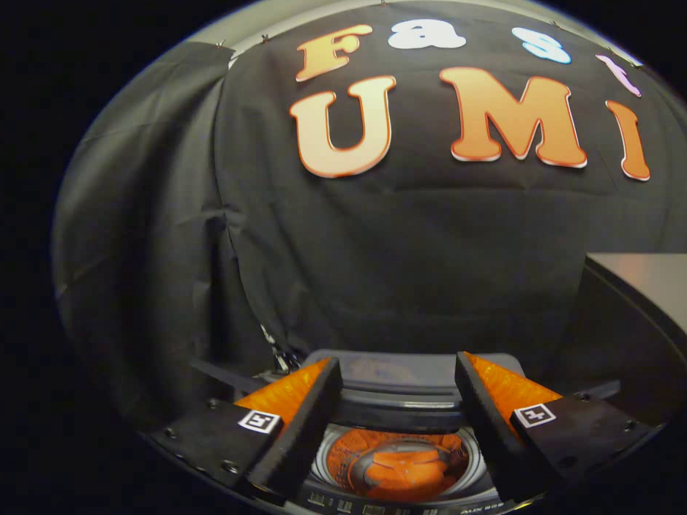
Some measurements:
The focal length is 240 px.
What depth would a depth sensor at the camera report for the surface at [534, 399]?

Roughly 0.061 metres

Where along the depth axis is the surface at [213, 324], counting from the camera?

Roughly 0.679 metres

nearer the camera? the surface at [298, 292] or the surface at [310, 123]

The surface at [310, 123]

